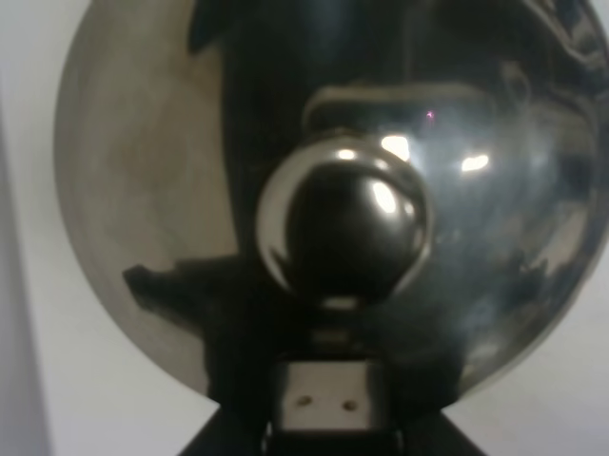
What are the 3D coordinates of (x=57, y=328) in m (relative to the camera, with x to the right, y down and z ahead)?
(-0.123, 0.051, 0.292)

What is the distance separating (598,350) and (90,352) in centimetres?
22.4

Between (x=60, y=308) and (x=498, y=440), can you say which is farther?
(x=60, y=308)

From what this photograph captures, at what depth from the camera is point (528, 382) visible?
0.208 m

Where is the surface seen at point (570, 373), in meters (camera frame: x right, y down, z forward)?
(0.092, 0.051, 0.201)

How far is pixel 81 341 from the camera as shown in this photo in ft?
0.946

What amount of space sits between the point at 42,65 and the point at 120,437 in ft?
0.599

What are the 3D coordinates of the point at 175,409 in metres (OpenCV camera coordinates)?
(-0.060, 0.087, 0.275)

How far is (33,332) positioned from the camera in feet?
0.980

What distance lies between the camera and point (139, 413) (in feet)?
0.931

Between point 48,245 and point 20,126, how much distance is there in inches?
2.26

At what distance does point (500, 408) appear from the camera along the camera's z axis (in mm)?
215

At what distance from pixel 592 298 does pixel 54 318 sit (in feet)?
0.791

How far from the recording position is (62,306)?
28.7 cm

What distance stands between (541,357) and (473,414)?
0.116 ft

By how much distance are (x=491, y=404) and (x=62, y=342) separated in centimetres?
20.6

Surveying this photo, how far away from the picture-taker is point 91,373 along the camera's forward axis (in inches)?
11.44

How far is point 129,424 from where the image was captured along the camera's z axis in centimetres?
28.8

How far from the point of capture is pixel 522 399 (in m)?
0.210
